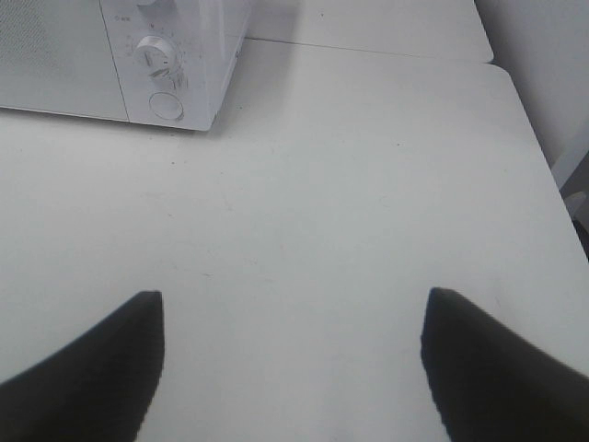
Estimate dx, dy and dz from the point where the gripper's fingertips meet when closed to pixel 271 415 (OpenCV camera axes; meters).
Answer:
(-0.017, 0.121, 0.210)

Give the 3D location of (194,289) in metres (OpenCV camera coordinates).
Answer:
(-0.086, 0.075, 0.398)

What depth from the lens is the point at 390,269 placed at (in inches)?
16.77

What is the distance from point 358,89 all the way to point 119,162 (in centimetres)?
32.4

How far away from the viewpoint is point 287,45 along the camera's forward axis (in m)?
0.69

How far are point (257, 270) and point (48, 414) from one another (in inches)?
13.84

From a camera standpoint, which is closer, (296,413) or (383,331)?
(296,413)

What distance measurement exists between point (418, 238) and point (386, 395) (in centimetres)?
16.3

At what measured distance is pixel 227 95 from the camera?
599 mm

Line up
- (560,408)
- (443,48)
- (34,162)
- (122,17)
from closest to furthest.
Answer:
1. (560,408)
2. (122,17)
3. (34,162)
4. (443,48)

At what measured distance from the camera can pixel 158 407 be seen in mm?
331

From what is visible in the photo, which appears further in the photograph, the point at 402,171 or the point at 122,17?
the point at 402,171

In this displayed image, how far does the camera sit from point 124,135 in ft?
1.75

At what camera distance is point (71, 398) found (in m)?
0.07

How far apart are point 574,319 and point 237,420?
29.9 cm

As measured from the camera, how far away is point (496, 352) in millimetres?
86

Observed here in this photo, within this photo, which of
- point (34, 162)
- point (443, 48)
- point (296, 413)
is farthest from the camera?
point (443, 48)

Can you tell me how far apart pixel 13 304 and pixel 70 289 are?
0.04 meters

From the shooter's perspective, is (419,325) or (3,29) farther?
(3,29)

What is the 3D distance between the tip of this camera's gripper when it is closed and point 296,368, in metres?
0.25

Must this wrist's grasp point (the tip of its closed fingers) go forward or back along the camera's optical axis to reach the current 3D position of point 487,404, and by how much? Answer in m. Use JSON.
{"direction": "back", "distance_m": 0.031}

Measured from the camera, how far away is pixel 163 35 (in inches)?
17.35

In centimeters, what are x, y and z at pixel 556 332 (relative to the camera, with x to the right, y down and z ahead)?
(22.2, 11.0, 39.4)

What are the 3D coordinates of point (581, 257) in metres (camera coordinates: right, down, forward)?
(0.280, 0.053, 0.454)

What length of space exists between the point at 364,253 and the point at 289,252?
7.2cm

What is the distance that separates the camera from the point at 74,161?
0.50 metres

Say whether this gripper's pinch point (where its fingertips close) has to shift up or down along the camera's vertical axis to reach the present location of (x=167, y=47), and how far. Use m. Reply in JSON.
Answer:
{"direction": "up", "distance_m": 0.180}
